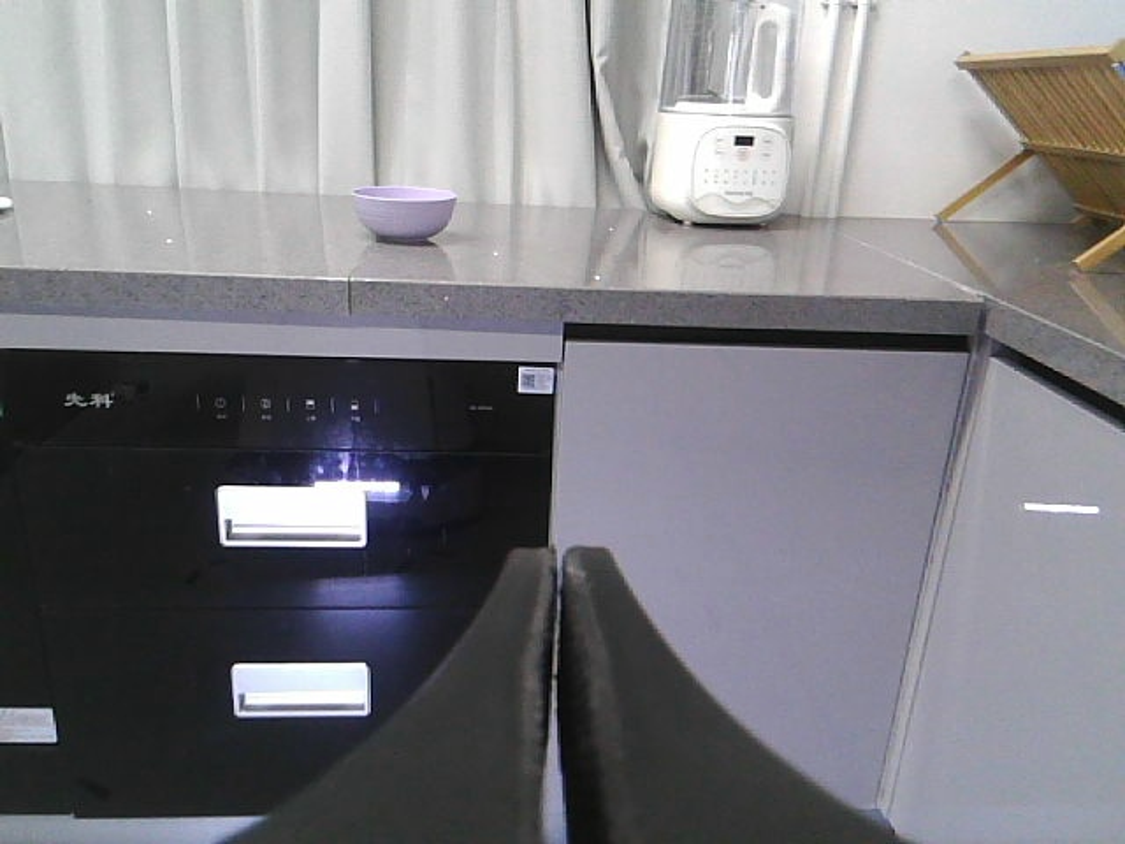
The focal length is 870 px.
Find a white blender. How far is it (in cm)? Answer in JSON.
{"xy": [725, 118], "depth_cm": 128.8}
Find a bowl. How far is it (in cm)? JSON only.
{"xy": [399, 211], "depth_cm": 105.6}
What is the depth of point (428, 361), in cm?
94.8
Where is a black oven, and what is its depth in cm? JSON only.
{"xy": [252, 545], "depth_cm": 100.9}
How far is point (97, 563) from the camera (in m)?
1.003
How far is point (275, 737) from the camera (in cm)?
110.2
